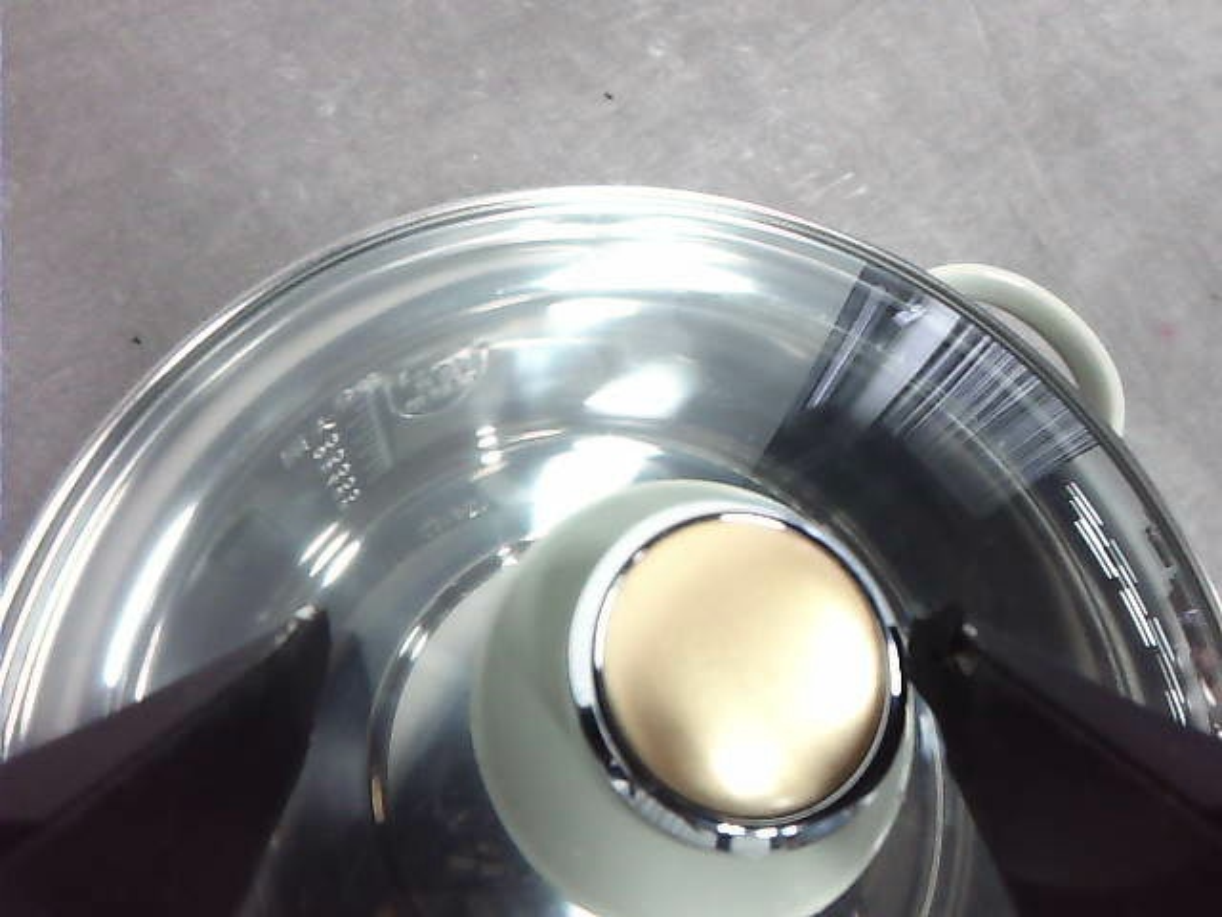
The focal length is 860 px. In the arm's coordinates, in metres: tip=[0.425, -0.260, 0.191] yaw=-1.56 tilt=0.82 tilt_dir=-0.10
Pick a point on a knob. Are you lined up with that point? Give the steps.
Knob: at (739, 671)
Where the gripper would land if lowered vertically: (624, 634)
Gap right in the image ≈ 0.013 m
Gap up in the image ≈ -0.009 m
Image right, in the arm's axes = (cos(yaw), sin(yaw)) = (cos(-1.56), sin(-1.56)) = (0.011, -1.000)
Image up, in the arm's axes = (-sin(yaw), cos(yaw)) = (1.000, 0.011)
Move = gap right × image right + gap up × image up = 0.013 × (0.011, -1.000) + (-0.009) × (1.000, 0.011) = (-0.009, -0.013) m
Goal = tip + move = (0.425, -0.260) + (-0.009, -0.013) = (0.416, -0.273) m
Distance to move = √((-0.009)² + (-0.013)²) = 0.016 m
Lined up (within 0.02 m)? 0.016 < 0.02, so yes
